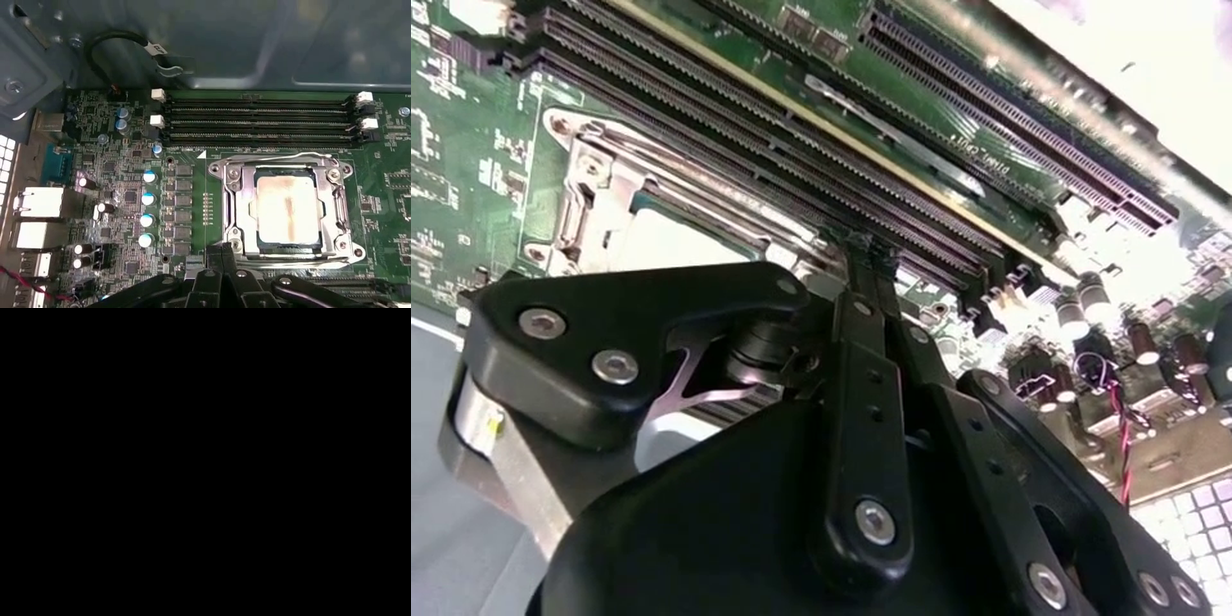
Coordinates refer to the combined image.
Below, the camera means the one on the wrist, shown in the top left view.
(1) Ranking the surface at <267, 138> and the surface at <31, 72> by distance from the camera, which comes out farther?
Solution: The surface at <267, 138>
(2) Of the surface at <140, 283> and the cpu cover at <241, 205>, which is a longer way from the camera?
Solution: The cpu cover at <241, 205>
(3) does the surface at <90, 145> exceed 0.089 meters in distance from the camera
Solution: Yes
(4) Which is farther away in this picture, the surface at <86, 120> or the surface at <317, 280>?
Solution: The surface at <86, 120>
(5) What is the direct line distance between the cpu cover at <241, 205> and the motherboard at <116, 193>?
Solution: About 0.085 meters
